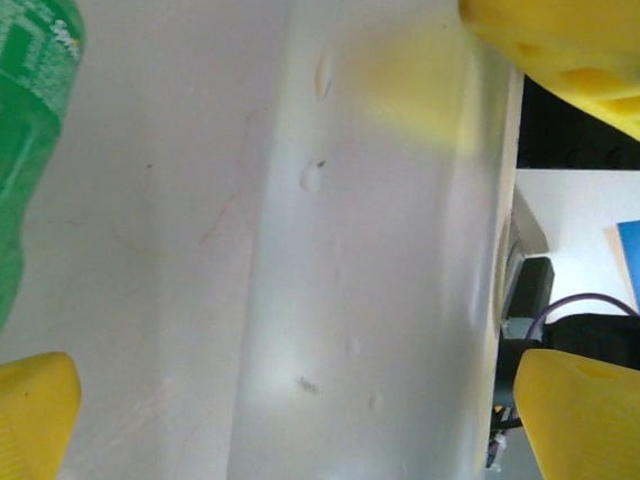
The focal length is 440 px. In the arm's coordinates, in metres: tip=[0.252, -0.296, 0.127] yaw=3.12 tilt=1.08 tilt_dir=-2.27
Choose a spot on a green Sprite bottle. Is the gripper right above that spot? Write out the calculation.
Green Sprite bottle: pixel (5, 20)
Spot straight below the gripper: (67, 365)
Offset right in the image ≈ -0.055 m
Offset up in the image ≈ 0.084 m
Image right, in the arm's axes = (cos(yaw), sin(yaw)) = (cos(3.12), sin(3.12)) = (-1.000, 0.022)
Image up, in the arm's axes = (-sin(yaw), cos(yaw)) = (-0.022, -1.000)
Move = offset right × image right + offset up × image up = -0.055 × (-1.000, 0.022) + 0.084 × (-0.022, -1.000) = (0.053, -0.085) m
New position = tip + move = (0.252, -0.296) + (0.053, -0.085) = (0.305, -0.381) m
Length of the move = √(0.053² + (-0.085)²) = 0.100 m
Lined up (within 0.02 m)? 0.100 ≥ 0.02, so no
